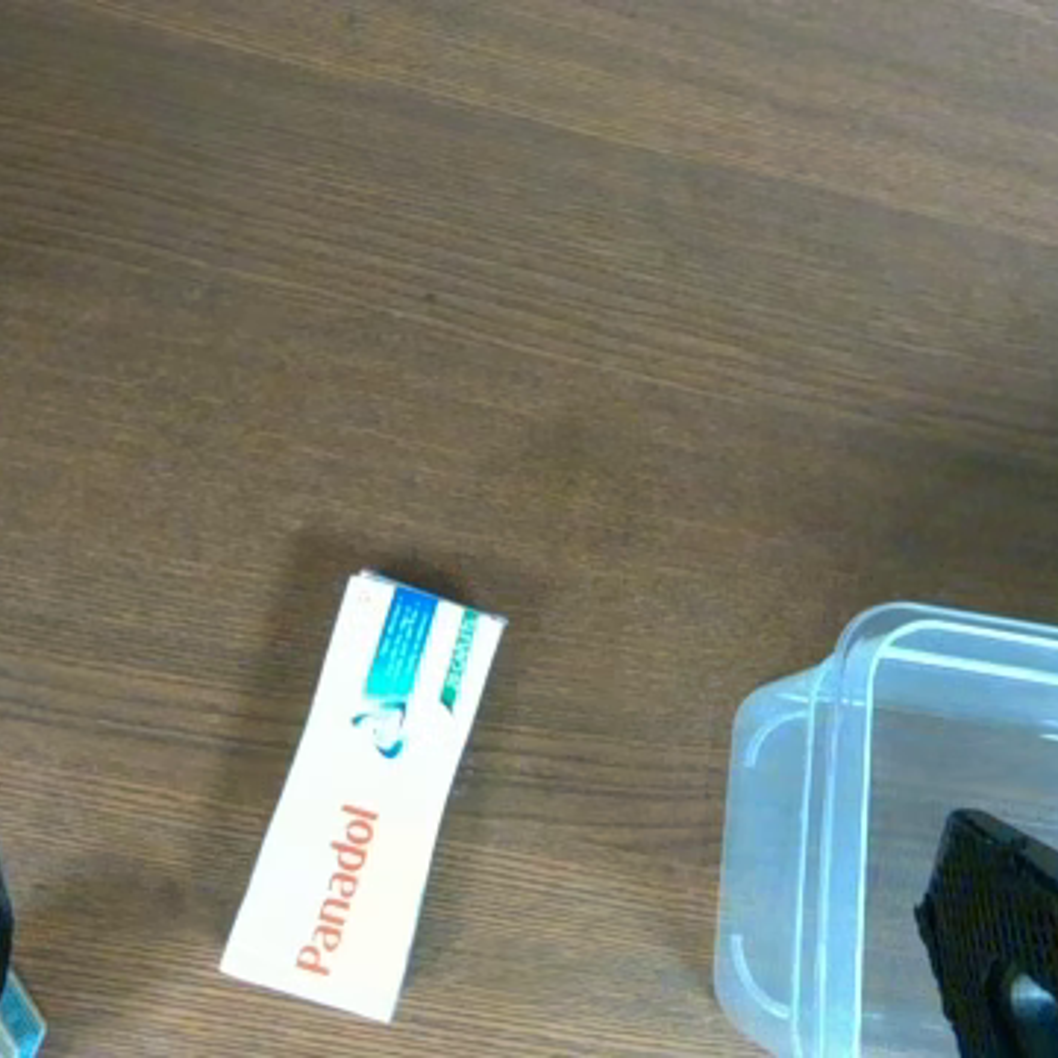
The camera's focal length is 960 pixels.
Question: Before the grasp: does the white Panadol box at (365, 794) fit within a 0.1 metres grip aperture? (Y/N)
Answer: Y

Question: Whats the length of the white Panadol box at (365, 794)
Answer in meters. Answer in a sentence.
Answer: In real life, the white Panadol box at (365, 794) is about 0.121 metres long.

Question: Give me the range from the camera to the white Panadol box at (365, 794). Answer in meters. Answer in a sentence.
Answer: The z-distance from the camera to the white Panadol box at (365, 794) is 0.281 metres.

